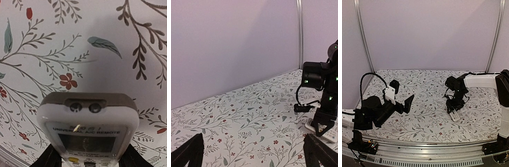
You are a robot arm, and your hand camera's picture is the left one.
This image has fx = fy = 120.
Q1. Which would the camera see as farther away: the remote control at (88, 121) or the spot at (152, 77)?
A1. spot at (152, 77)

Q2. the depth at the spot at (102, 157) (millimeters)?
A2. 72

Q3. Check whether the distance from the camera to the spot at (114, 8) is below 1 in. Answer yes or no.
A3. no

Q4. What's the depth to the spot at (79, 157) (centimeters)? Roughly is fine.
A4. 7

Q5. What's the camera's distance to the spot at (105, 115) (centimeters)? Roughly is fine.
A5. 5

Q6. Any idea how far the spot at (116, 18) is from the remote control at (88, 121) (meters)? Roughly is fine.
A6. 0.06

